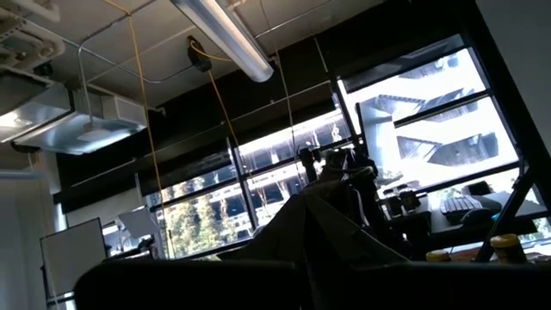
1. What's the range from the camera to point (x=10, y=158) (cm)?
Maybe 351.0 cm.
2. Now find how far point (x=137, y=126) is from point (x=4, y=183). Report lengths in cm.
202.3 cm or so.
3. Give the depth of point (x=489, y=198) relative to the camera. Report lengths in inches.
Approximately 46.3 in.
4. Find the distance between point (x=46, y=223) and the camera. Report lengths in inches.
Looks like 147.1 in.
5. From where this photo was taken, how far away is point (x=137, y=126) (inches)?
Around 128.4 in.
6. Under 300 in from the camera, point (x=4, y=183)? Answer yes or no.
yes
